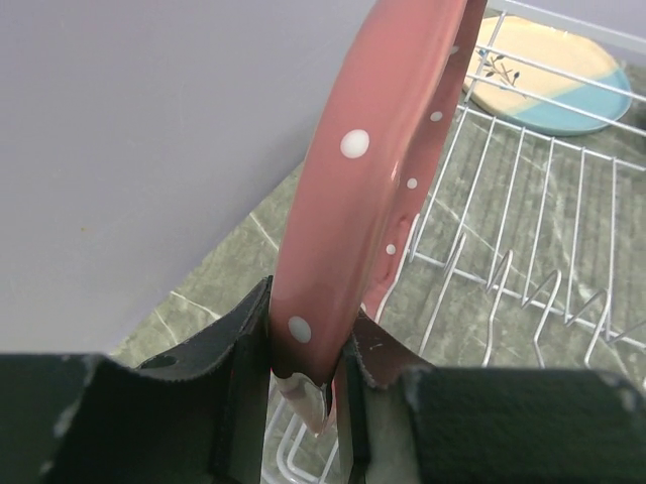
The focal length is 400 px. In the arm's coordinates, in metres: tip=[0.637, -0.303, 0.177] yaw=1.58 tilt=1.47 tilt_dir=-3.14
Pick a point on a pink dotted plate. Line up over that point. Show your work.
Pink dotted plate: at (375, 148)
Where the gripper would land: (305, 291)
Offset right in the image ≈ 0.015 m
Offset up in the image ≈ -0.003 m
Image right, in the arm's axes = (cos(yaw), sin(yaw)) = (cos(1.58), sin(1.58)) = (-0.009, 1.000)
Image up, in the arm's axes = (-sin(yaw), cos(yaw)) = (-1.000, -0.009)
Move = offset right × image right + offset up × image up = 0.015 × (-0.009, 1.000) + (-0.003) × (-1.000, -0.009) = (0.003, 0.015) m
Target = tip + move = (0.637, -0.303) + (0.003, 0.015) = (0.640, -0.288) m
Length of the move = √(0.003² + 0.015²) = 0.015 m
Lined up before moving (within 0.02 m)? 0.015 < 0.02, so yes
